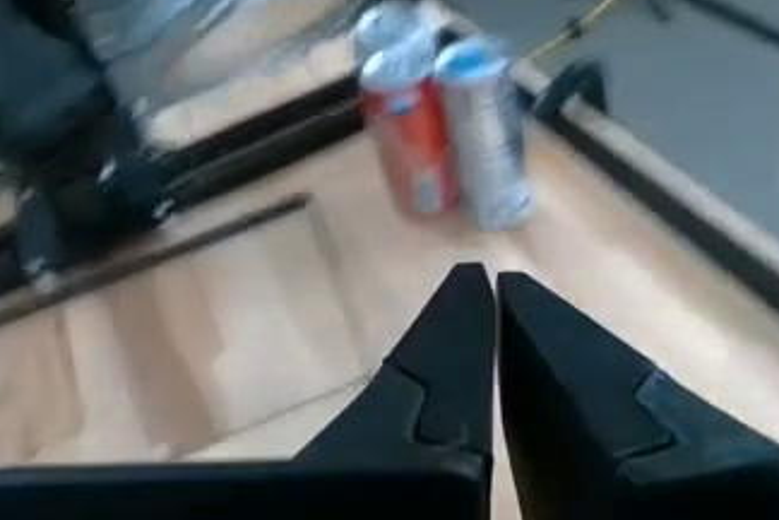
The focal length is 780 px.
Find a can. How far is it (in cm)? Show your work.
Pixel: (402, 104)
Endpoints: (390, 46), (422, 216)
Span in the image = √((422 - 390)² + (216 - 46)²) = 173 px
Actual span ≈ 13.1 cm
Depth = focal length · actual span / span in the image = 780 · 13.1 / 173 = 59.1 cm
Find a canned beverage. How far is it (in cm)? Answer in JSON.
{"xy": [477, 87], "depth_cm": 51.3}
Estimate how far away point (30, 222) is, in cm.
65.3
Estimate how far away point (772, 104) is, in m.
2.015
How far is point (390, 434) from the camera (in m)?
0.061
